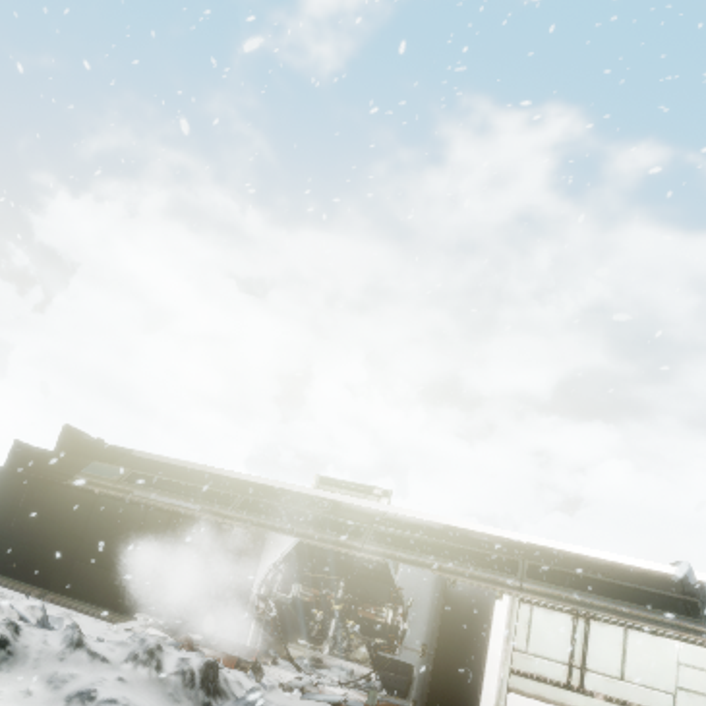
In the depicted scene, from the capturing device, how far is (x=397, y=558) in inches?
568

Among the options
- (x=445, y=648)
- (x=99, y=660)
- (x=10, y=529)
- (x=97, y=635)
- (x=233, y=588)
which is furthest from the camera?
(x=10, y=529)

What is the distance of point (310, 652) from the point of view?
63.6ft

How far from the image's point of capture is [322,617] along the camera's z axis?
20208 mm

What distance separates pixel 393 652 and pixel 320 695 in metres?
1.93

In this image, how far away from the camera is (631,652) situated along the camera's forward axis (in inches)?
494

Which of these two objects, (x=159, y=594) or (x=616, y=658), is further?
(x=159, y=594)

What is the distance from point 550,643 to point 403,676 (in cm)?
859

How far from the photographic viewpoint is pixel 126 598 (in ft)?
47.8

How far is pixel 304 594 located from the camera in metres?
22.1

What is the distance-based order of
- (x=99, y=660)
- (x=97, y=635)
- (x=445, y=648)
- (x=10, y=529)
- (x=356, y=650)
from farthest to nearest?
(x=356, y=650) > (x=10, y=529) > (x=445, y=648) > (x=97, y=635) > (x=99, y=660)

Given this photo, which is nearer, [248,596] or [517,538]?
[248,596]

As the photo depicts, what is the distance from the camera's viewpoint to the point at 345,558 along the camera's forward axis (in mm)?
21065

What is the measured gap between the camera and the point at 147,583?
14657 millimetres

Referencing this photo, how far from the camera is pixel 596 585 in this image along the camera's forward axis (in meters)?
17.9

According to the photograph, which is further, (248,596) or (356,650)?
(356,650)

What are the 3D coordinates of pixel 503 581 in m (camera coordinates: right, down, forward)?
(3.24, 5.17, 13.92)

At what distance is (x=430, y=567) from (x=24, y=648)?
8542 mm

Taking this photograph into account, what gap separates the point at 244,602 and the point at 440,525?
228 inches

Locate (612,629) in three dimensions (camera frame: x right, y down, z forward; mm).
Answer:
(5083, 5636, 12757)

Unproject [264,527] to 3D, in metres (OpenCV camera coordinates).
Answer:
(-2.32, 4.48, 15.20)

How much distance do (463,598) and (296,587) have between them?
33.5 feet

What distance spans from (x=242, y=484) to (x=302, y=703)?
295 inches
